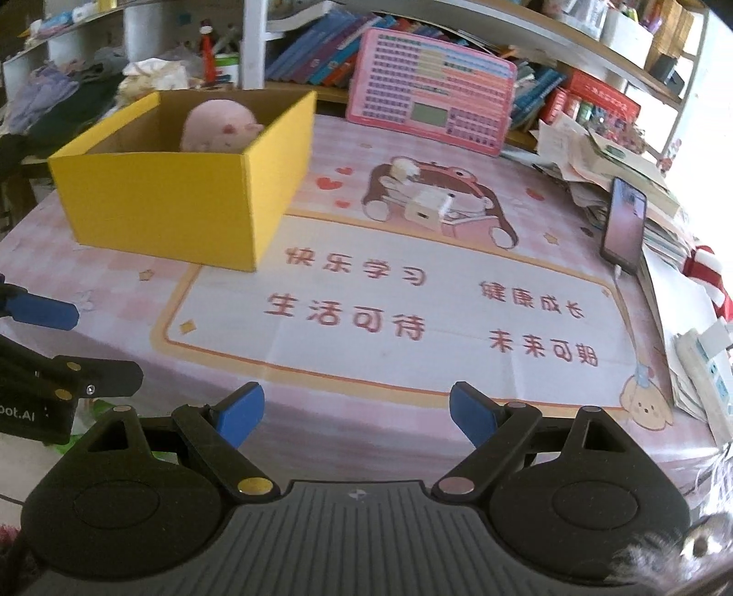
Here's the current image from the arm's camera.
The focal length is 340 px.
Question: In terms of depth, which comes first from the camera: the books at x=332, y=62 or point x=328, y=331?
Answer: point x=328, y=331

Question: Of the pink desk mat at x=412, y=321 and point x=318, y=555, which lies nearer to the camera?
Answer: point x=318, y=555

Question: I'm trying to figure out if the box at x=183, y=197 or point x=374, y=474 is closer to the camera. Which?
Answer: point x=374, y=474

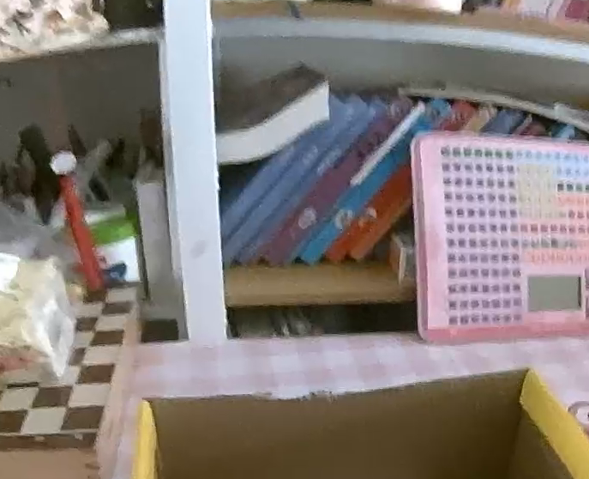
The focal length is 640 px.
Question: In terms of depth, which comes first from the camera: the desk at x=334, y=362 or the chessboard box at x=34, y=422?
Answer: chessboard box

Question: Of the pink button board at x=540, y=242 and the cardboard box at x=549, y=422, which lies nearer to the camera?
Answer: cardboard box

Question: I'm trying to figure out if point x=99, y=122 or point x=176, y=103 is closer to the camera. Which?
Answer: point x=176, y=103

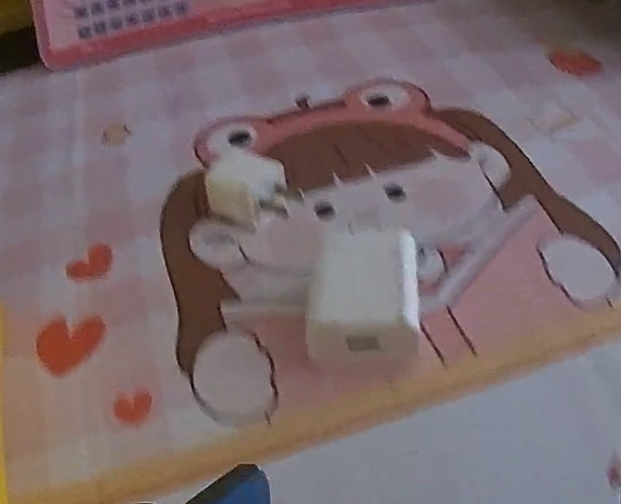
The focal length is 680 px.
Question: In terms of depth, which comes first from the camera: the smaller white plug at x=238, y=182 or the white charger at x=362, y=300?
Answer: white charger

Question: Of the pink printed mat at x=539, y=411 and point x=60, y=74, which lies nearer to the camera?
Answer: pink printed mat at x=539, y=411

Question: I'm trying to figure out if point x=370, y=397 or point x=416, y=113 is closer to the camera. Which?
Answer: point x=370, y=397

